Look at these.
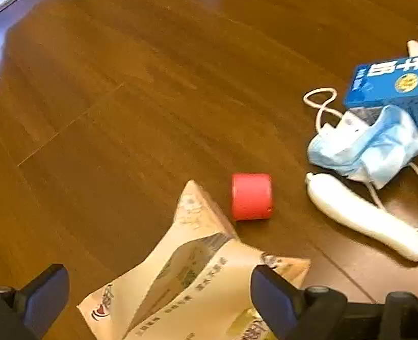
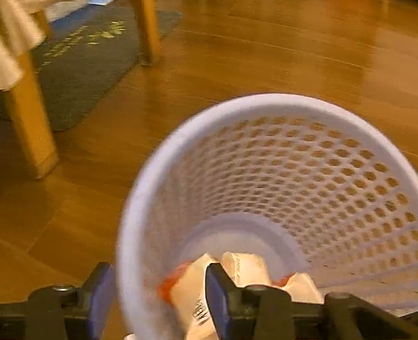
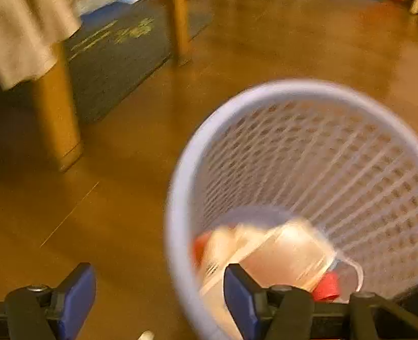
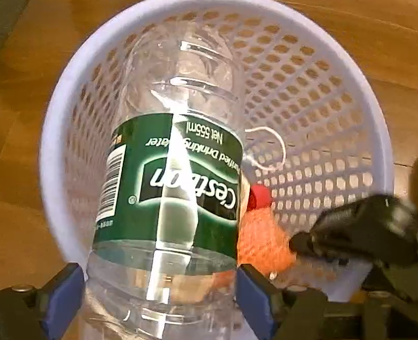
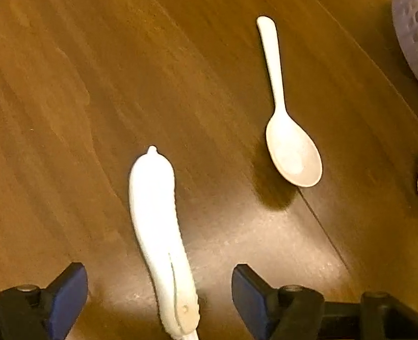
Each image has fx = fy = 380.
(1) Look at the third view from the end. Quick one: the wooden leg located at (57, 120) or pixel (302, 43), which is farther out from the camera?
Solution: pixel (302, 43)
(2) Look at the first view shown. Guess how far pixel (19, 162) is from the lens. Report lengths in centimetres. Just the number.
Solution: 35.3
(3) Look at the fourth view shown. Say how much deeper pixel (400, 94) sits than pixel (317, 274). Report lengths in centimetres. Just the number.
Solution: 26.0
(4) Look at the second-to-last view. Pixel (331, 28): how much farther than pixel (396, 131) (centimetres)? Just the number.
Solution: 8.0
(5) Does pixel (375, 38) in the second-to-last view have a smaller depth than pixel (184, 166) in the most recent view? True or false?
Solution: False
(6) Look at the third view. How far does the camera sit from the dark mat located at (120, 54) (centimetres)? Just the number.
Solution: 84.4
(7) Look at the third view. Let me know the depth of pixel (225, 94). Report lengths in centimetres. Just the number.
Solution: 73.7
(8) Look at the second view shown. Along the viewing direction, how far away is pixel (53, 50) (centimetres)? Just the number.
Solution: 87.2
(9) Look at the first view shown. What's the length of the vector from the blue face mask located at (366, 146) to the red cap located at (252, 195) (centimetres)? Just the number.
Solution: 9.2
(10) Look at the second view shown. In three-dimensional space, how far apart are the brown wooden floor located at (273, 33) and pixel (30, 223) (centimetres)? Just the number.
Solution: 75.3
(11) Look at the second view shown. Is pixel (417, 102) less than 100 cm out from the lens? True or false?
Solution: True
